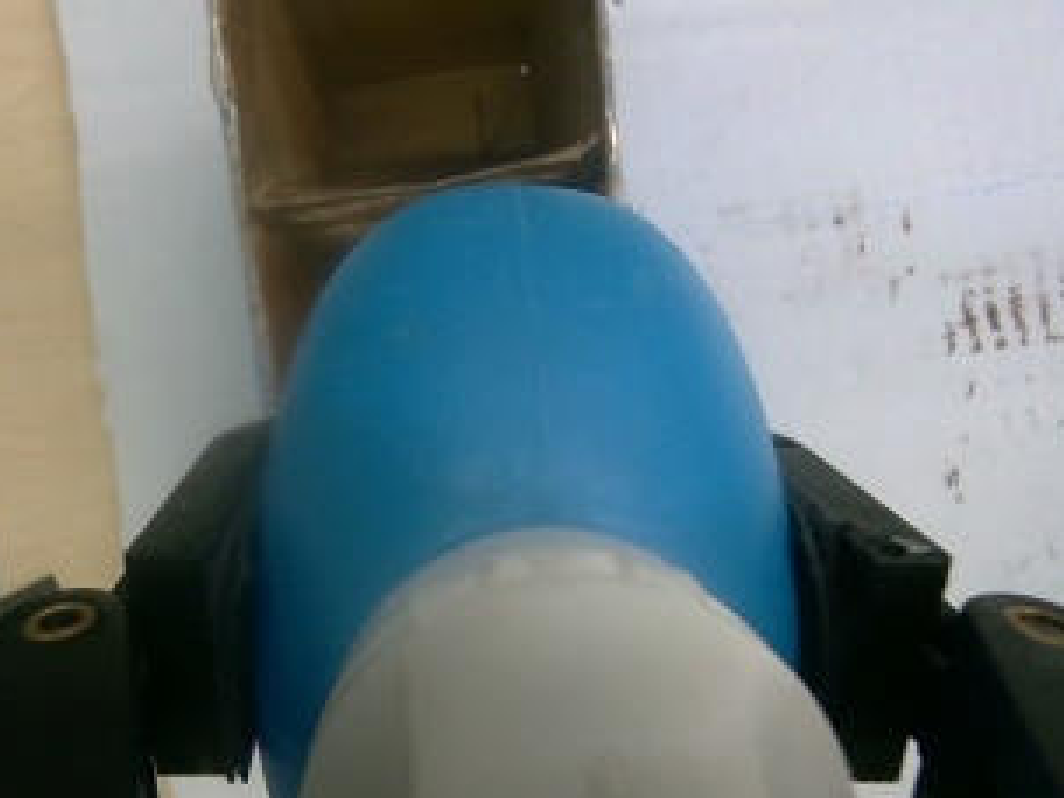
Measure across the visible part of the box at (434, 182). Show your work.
True size ≈ 10.6 cm
Opposite edges: (235, 199), (615, 167)
Size in pixels = √((615 − 235)² + (199 − 167)²) = 381 px
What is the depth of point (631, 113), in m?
0.367
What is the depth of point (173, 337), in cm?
39.2
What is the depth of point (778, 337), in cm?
36.9
